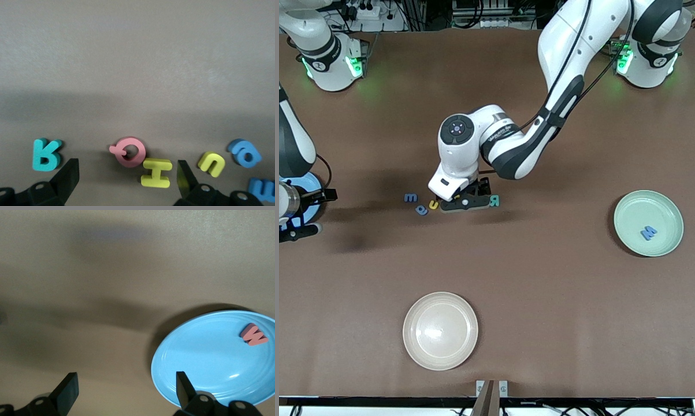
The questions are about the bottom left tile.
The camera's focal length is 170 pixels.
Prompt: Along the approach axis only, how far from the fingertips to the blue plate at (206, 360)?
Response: 9.1 centimetres

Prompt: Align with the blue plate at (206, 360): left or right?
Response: Right

